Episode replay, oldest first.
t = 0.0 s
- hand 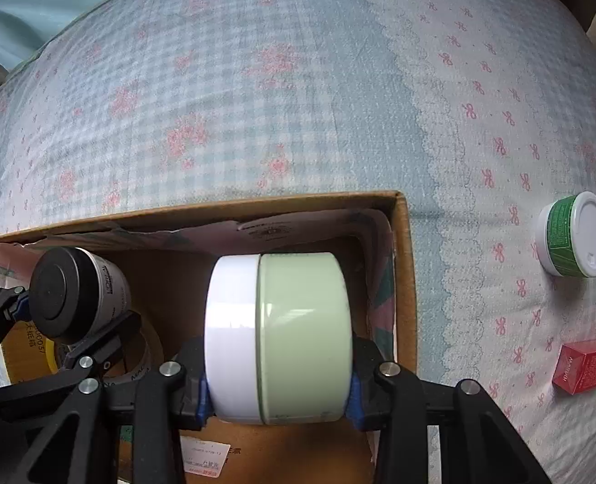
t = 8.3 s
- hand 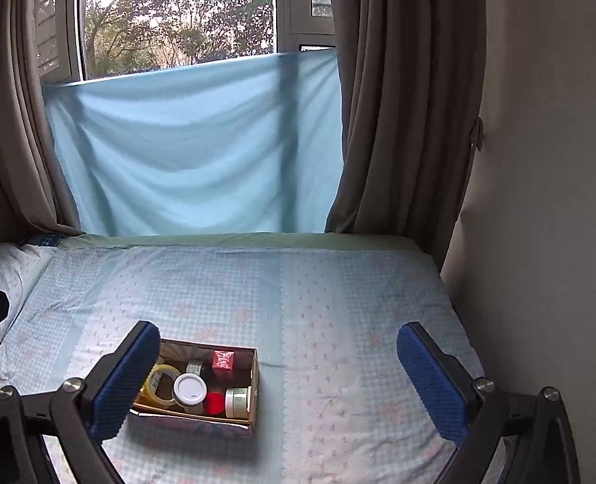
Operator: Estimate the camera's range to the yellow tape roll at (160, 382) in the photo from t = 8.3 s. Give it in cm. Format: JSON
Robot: {"value_cm": 54.1}
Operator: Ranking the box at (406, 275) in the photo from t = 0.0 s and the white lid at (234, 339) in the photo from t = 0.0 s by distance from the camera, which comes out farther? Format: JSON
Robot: {"value": "box"}
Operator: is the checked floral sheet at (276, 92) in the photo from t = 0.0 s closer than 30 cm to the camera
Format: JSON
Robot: {"value": true}
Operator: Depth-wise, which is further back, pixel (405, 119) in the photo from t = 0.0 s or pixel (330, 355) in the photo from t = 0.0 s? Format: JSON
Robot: {"value": "pixel (405, 119) in the photo from t = 0.0 s"}
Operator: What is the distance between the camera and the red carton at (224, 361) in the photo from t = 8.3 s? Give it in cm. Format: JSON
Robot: {"value_cm": 51.2}
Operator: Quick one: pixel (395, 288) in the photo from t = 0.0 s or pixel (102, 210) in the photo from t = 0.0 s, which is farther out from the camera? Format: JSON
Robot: {"value": "pixel (102, 210) in the photo from t = 0.0 s"}
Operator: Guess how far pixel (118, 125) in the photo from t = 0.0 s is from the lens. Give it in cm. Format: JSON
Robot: {"value_cm": 22.8}
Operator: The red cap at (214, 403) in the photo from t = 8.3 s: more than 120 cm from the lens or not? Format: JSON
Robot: {"value": false}
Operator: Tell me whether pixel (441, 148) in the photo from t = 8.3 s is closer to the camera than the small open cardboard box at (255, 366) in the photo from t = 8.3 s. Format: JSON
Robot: {"value": false}
